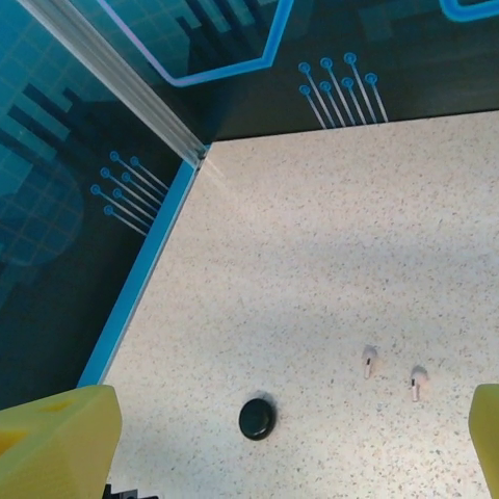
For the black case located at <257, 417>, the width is 0.05 m.
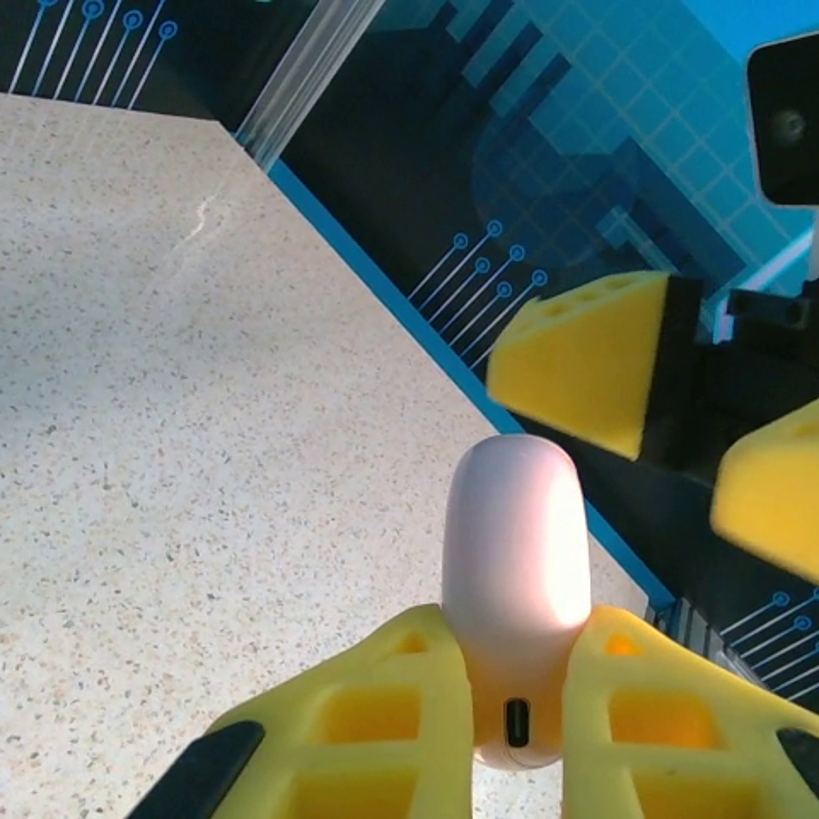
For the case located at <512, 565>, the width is 0.02 m.
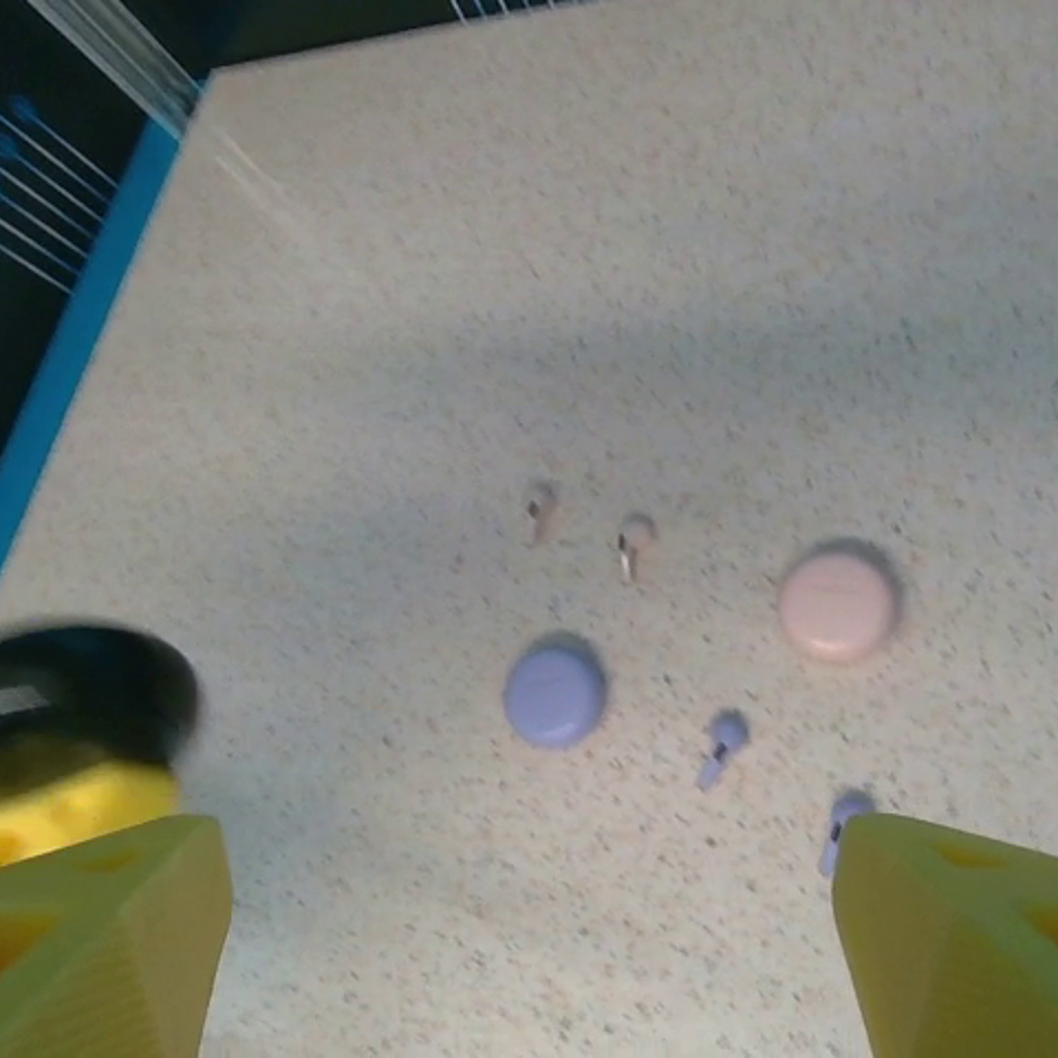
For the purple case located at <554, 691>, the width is 0.05 m.
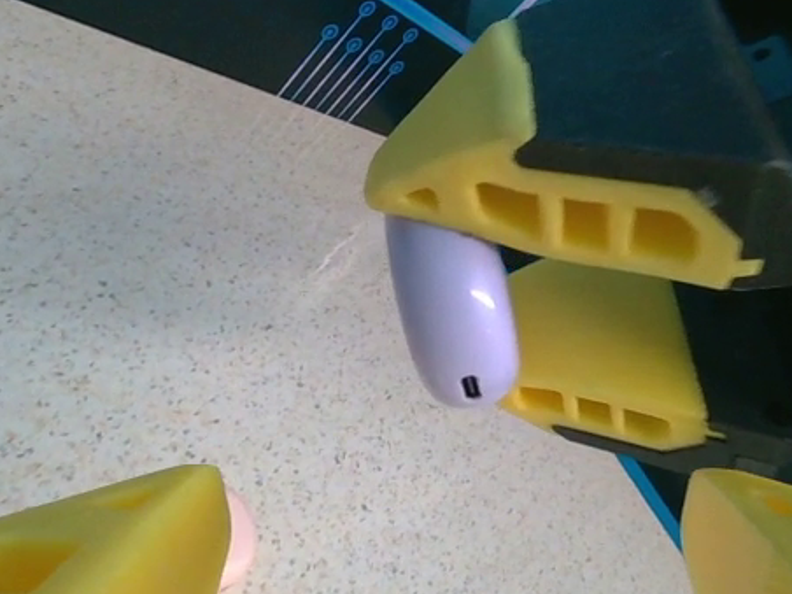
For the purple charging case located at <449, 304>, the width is 0.02 m.
